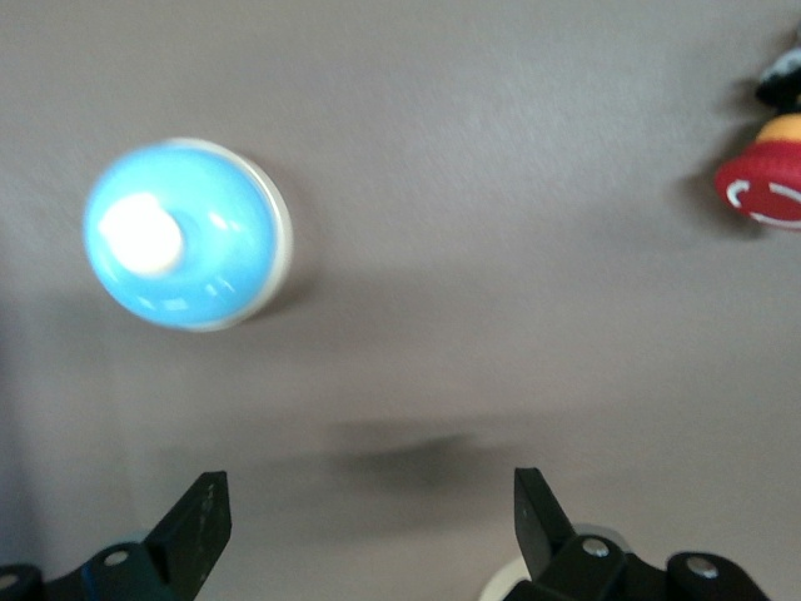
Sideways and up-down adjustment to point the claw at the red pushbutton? 12.1 cm to the right, 9.8 cm up
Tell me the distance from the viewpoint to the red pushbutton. 14.8 cm
